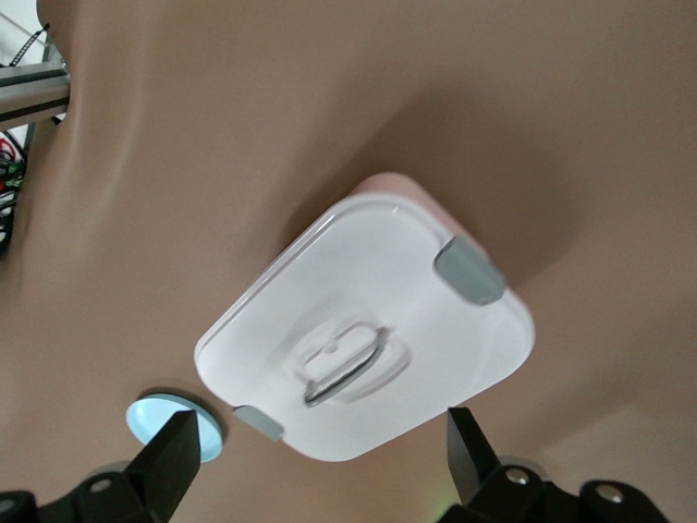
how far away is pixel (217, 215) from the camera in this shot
21.3 inches
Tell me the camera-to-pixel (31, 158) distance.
21.4 inches
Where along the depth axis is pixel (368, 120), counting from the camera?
17.7 inches
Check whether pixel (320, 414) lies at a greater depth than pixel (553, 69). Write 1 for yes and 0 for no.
1
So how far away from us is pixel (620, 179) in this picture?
17.4 inches
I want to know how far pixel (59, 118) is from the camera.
19.6 inches
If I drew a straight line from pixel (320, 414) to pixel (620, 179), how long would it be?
16.2 inches
